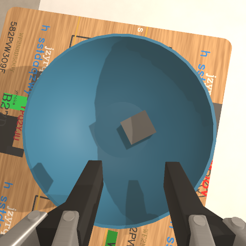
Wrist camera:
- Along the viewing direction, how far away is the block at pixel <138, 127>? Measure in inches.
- 8.2in
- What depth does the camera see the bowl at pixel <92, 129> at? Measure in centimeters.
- 24.1cm
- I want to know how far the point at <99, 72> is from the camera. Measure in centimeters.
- 22.0cm
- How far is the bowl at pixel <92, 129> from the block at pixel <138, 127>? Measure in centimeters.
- 7.0cm
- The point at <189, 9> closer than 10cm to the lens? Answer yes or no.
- no
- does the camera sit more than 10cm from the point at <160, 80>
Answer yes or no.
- yes
